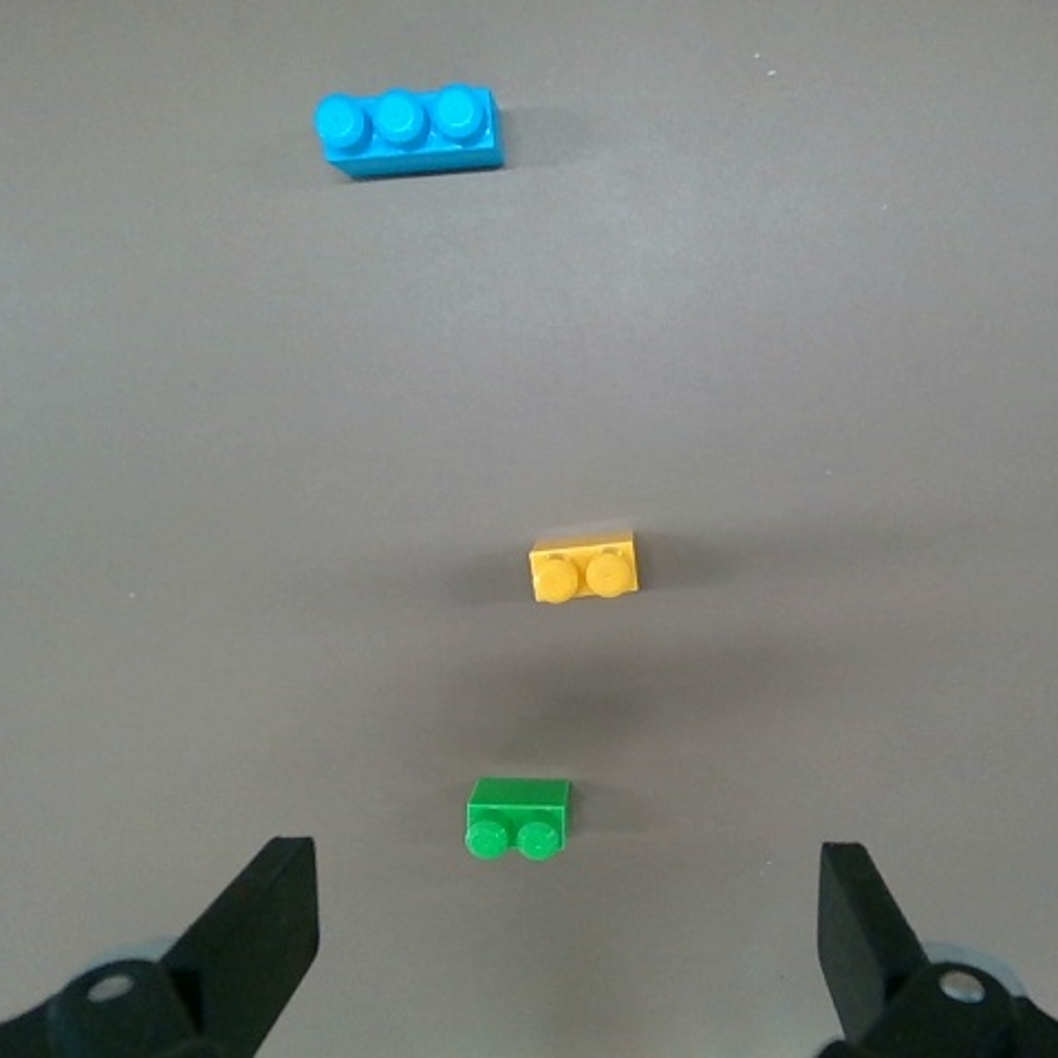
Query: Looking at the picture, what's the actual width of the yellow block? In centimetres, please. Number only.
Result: 3.5
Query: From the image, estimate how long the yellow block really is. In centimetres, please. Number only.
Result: 6.2
